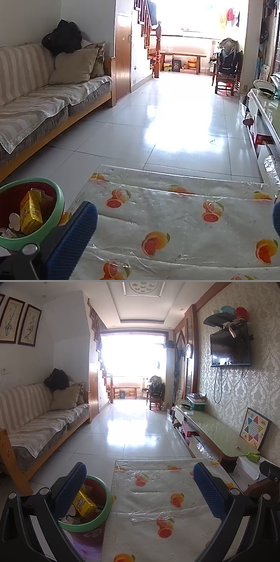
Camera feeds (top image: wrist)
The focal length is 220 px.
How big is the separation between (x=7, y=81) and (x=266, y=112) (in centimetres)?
208.2

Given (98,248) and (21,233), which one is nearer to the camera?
(98,248)

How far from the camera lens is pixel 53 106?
1512mm

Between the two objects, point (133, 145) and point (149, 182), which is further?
point (133, 145)

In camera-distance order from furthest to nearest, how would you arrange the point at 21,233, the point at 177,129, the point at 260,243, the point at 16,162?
the point at 177,129
the point at 16,162
the point at 21,233
the point at 260,243

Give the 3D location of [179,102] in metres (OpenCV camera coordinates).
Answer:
(0.504, -0.496, 2.754)

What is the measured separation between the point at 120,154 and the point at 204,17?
3.586 meters

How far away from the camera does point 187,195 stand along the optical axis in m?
0.564

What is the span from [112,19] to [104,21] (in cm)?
10.6

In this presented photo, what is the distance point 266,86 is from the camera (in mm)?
1698

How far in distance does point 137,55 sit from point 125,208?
3.062 metres

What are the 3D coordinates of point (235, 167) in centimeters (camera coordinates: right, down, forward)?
(67.9, 19.6, 142.9)

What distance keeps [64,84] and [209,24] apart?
3234mm

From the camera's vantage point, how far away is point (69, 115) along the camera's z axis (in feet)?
5.698

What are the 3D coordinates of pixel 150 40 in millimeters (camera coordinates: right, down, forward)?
(134, -1878, 3789)

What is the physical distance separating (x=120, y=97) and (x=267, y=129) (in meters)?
1.979

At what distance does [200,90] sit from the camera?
333.4 cm

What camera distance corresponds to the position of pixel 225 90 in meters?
3.215

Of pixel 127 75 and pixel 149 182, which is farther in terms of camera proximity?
pixel 127 75

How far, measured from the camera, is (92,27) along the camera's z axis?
2.337 meters

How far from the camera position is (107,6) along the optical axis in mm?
2180

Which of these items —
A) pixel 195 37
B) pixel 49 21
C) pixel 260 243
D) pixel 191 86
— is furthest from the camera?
pixel 195 37

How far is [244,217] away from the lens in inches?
18.26
